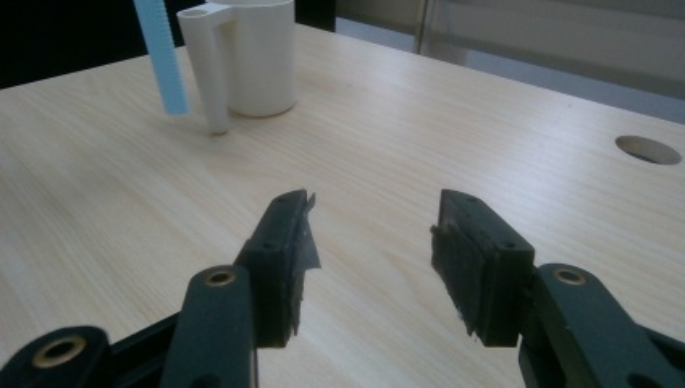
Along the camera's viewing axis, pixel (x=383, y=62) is 46.9 cm out.
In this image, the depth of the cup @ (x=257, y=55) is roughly 29.7 cm.
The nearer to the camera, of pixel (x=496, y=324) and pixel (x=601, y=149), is pixel (x=496, y=324).
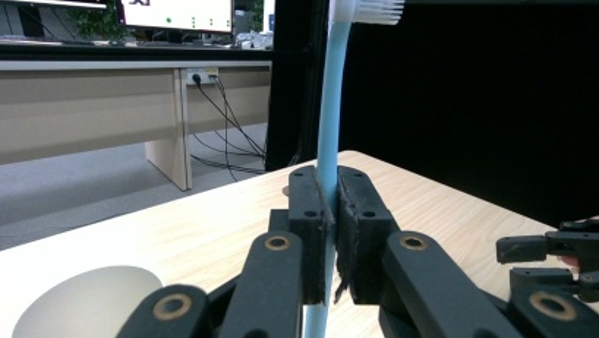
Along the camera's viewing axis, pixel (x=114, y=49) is 91.8 cm out.
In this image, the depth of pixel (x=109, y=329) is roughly 22.1 cm.
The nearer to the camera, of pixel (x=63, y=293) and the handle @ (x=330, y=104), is the handle @ (x=330, y=104).
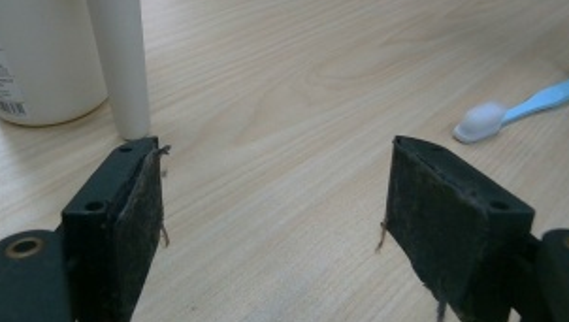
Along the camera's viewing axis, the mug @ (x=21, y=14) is 16.2 cm out.
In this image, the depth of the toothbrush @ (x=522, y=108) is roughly 25.4 cm.
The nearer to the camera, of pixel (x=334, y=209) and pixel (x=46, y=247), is pixel (x=46, y=247).
